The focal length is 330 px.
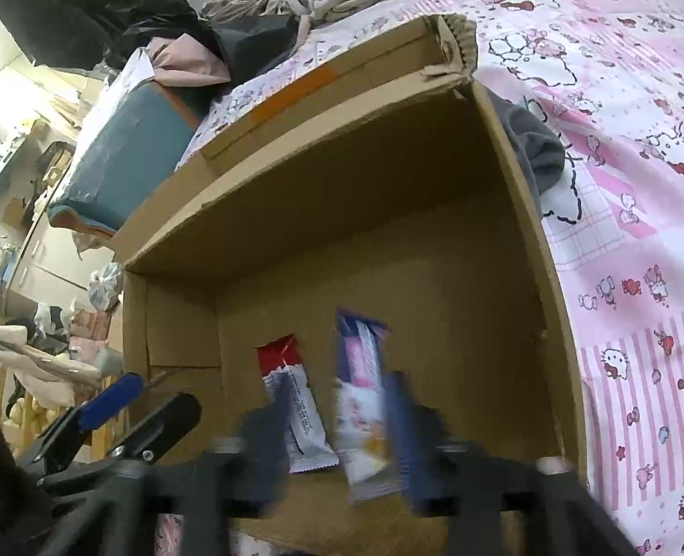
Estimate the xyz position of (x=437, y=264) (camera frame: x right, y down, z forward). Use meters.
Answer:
(0.061, -0.009, 0.207)

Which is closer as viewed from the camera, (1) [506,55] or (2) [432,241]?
(2) [432,241]

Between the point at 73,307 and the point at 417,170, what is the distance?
2480 mm

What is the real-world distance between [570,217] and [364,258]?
151 millimetres

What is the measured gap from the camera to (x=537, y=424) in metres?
0.150

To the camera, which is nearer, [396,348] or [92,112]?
[396,348]

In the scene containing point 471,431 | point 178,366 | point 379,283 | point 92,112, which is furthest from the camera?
point 92,112

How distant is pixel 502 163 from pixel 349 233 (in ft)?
0.464

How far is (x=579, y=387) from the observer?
7.8 centimetres

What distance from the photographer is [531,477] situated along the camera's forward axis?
0.062m

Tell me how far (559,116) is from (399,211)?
16.6cm

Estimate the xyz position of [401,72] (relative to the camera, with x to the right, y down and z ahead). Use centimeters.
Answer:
(5.3, -18.4, 25.4)

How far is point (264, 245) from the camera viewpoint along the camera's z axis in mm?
239

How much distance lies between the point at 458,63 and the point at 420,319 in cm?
15.0

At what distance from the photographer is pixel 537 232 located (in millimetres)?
91

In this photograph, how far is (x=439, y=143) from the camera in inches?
5.83

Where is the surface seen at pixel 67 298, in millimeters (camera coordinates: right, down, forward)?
(-1987, 111, 1806)

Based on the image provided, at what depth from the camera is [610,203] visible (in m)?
0.167

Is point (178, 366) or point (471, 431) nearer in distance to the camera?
point (471, 431)

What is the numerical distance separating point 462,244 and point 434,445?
0.487 feet

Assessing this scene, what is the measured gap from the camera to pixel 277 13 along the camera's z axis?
2.327ft

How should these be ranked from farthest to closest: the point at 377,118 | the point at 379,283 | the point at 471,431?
the point at 379,283, the point at 471,431, the point at 377,118

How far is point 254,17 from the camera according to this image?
2.281 feet
